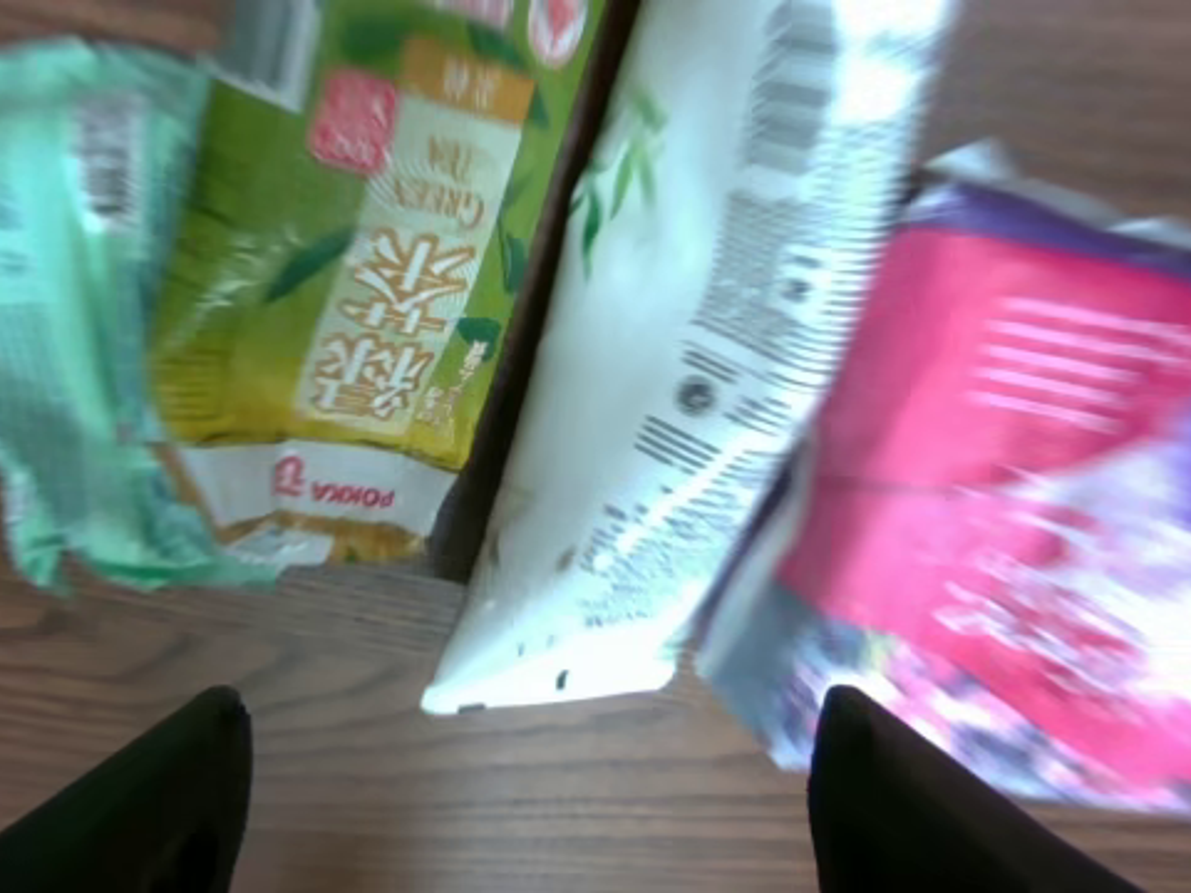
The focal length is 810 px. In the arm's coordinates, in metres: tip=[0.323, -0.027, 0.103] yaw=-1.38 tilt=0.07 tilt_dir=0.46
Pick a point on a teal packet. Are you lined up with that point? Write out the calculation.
Teal packet: pixel (26, 140)
Where the gripper would land: (520, 445)
Error right in the picture ≈ -0.101 m
Error up in the picture ≈ 0.062 m
Picture right, in the arm's axes = (cos(yaw), sin(yaw)) = (cos(-1.38), sin(-1.38)) = (0.190, -0.982)
Picture up, in the arm's axes = (-sin(yaw), cos(yaw)) = (0.982, 0.190)
Move = error right × picture right + error up × picture up = -0.101 × (0.190, -0.982) + 0.062 × (0.982, 0.190) = (0.042, 0.111) m
Goal = tip + move = (0.323, -0.027) + (0.042, 0.111) = (0.365, 0.084) m
Distance to move = √(0.042² + 0.111²) = 0.119 m
Lined up (within 0.02 m)? 0.119 ≥ 0.02, so no
